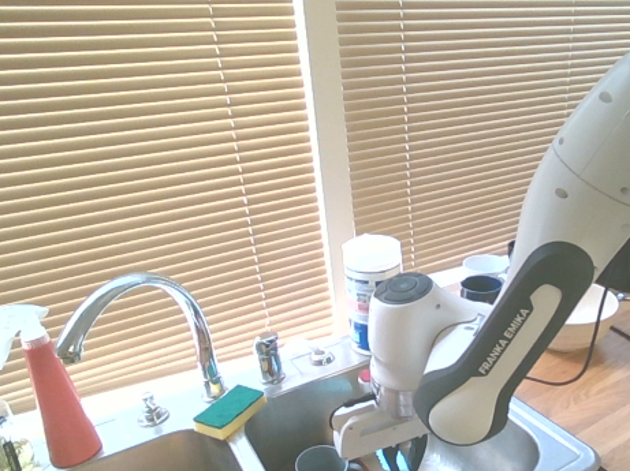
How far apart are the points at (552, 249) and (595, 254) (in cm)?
3.7
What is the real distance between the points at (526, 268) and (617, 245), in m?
0.081
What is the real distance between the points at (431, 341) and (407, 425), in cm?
16.2
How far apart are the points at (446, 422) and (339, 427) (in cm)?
20.5
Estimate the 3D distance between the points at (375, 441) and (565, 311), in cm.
35.8
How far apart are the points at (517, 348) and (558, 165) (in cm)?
16.5
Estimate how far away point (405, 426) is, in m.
0.733
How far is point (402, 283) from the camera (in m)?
0.632
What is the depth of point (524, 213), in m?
0.494
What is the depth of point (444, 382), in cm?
53.3
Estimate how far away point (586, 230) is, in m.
0.457
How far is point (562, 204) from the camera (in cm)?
46.1
